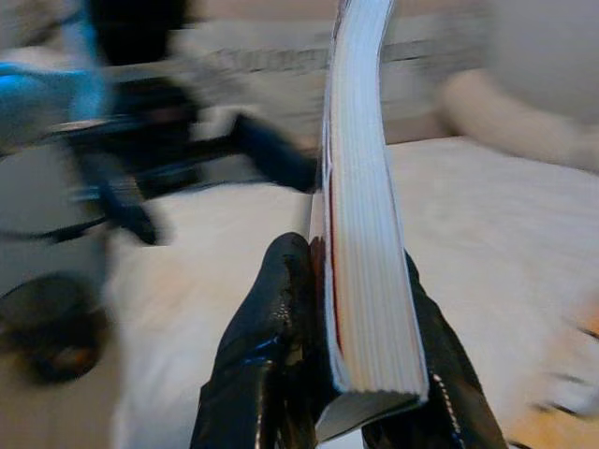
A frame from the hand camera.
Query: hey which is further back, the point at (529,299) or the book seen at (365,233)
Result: the point at (529,299)
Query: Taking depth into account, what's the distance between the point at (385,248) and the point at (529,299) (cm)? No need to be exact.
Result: 59 centimeters
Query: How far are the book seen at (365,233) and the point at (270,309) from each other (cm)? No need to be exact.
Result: 2 centimeters
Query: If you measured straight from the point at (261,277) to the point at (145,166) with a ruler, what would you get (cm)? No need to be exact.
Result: 14 centimeters
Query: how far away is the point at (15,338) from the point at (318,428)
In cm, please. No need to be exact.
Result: 107 centimeters
